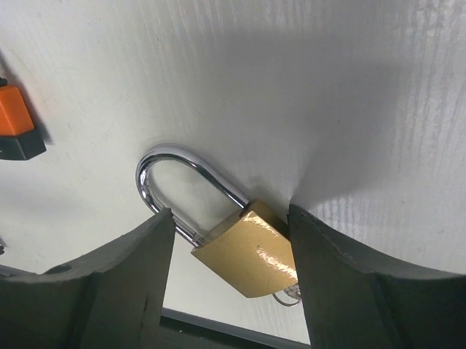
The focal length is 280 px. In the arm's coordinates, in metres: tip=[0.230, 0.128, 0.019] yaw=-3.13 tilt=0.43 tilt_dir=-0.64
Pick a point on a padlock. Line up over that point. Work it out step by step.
Padlock: pixel (246, 249)
Going straight down, the gripper lands at: (236, 202)
Gap right in the image ≈ 0.011 m
Gap up in the image ≈ -0.017 m
Image right, in the arm's axes = (cos(yaw), sin(yaw)) = (cos(-3.13), sin(-3.13)) = (-1.000, -0.012)
Image up, in the arm's axes = (-sin(yaw), cos(yaw)) = (0.012, -1.000)
Move = gap right × image right + gap up × image up = 0.011 × (-1.000, -0.012) + (-0.017) × (0.012, -1.000) = (-0.011, 0.017) m
Target = tip + move = (0.230, 0.128) + (-0.011, 0.017) = (0.219, 0.145) m
Distance to move = √((-0.011)² + 0.017²) = 0.02025 m
Already lined up (within 0.02 m)? 0.02025 ≥ 0.02, so no
